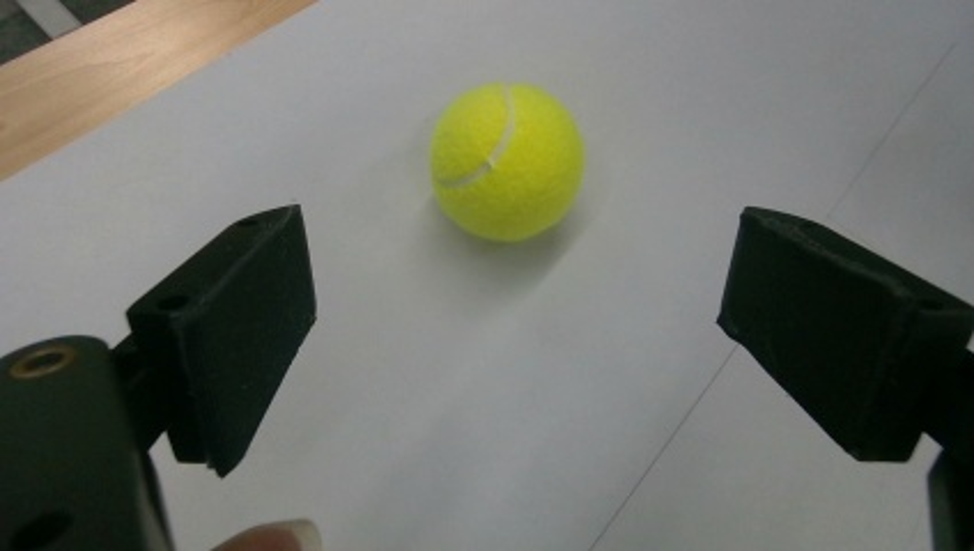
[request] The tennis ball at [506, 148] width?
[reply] 2.4 in.
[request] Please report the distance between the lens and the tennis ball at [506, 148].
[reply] 7.2 in.
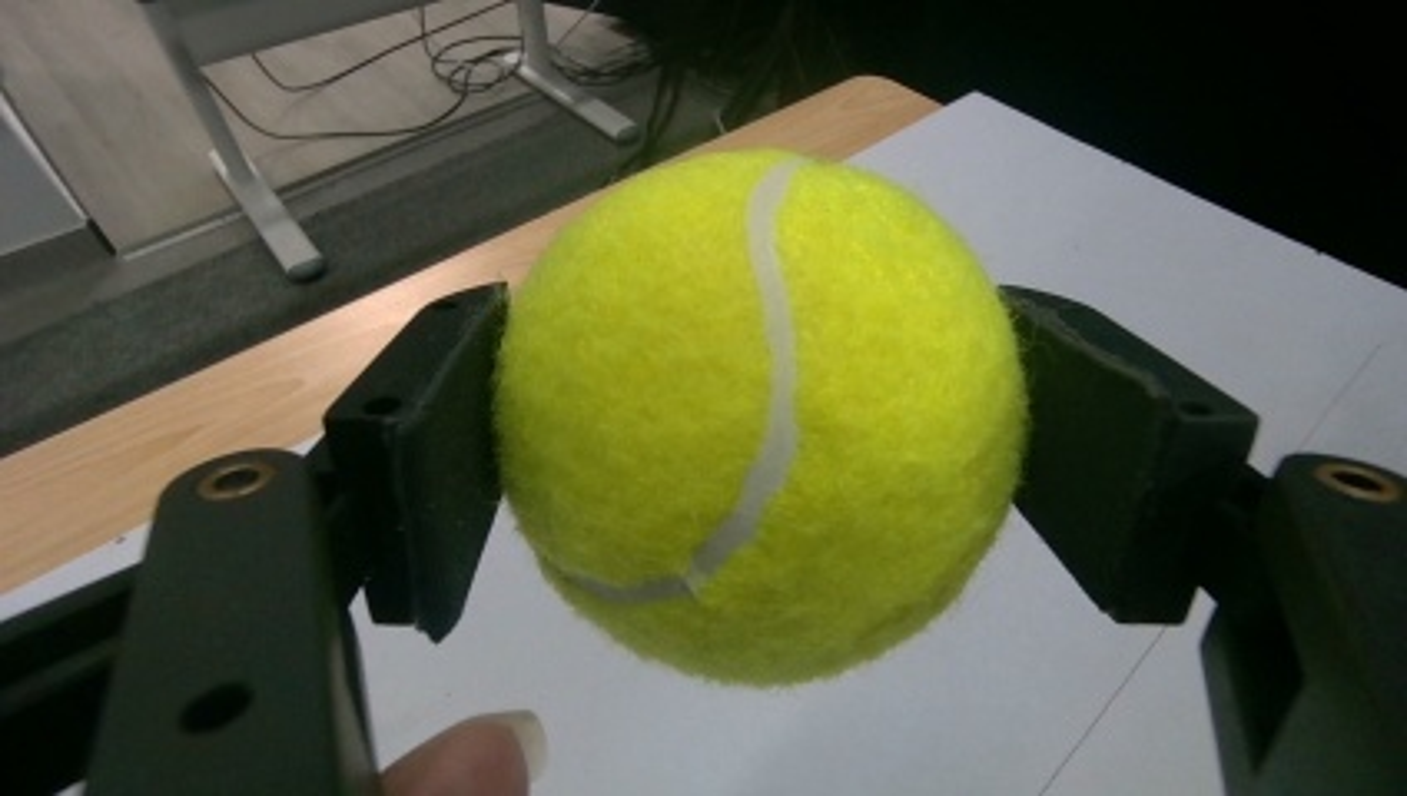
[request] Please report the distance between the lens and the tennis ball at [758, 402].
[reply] 3.1 in.
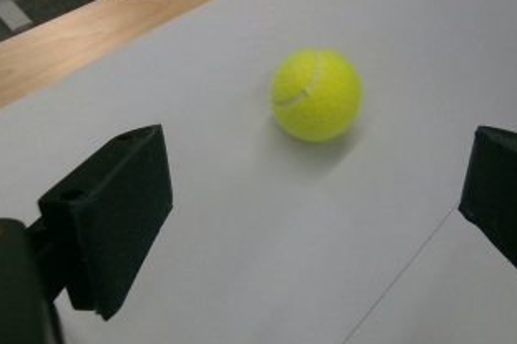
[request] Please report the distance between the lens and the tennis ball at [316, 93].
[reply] 9.2 in.
